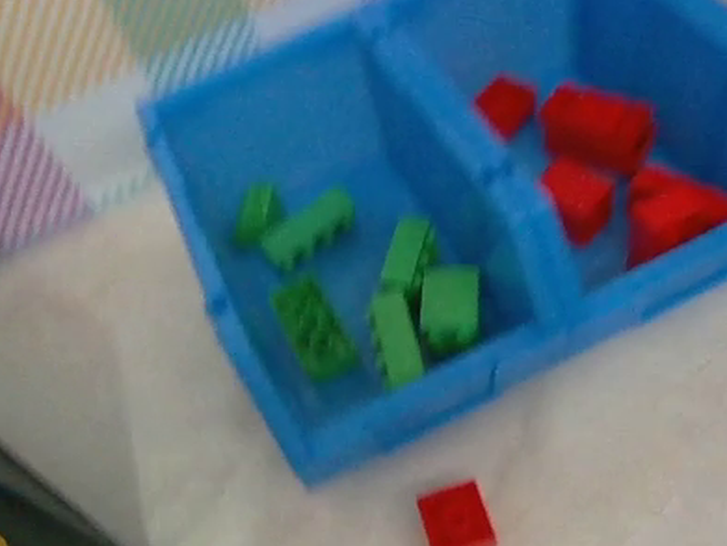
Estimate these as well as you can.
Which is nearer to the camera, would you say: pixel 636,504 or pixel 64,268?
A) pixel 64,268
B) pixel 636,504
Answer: B
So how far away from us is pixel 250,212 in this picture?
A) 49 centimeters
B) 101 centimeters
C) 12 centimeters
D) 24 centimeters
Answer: A
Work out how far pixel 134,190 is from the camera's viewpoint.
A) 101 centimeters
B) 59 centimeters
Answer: B
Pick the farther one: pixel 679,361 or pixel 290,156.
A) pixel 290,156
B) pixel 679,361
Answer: A
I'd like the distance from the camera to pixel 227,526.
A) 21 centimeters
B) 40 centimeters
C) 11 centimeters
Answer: B
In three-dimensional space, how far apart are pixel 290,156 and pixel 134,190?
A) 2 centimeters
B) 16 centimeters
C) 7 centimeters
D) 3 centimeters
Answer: B
